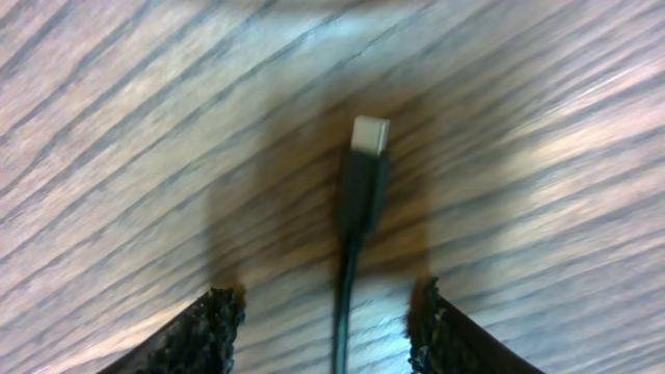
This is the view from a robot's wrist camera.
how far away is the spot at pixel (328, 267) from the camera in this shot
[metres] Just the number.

0.096

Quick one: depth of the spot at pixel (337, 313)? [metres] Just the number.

0.099

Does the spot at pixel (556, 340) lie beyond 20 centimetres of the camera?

no

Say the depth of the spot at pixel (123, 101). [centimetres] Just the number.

9.0

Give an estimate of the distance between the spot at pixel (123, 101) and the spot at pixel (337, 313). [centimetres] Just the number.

8.4

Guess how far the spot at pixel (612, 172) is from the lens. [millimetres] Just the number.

83

